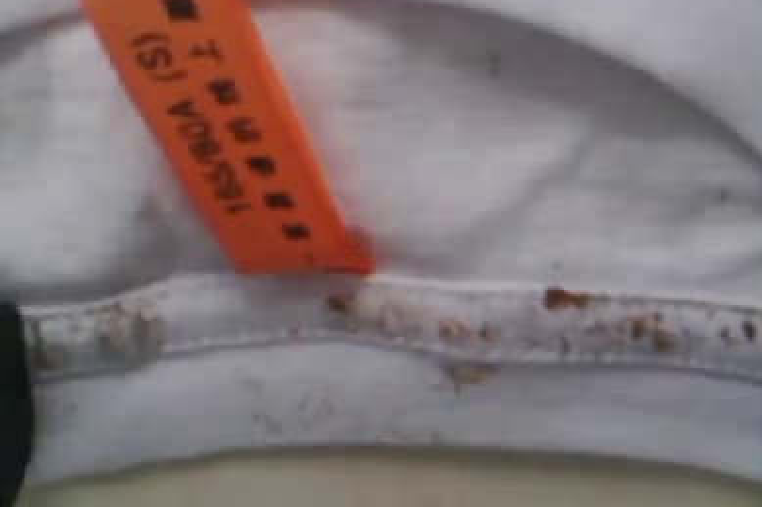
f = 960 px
[INFO] the orange neck tag at [210, 89] left/right of gripper: Left
[INFO] Vertical direction from the gripper's centerline to the orange neck tag at [210, 89] in wrist view: Up
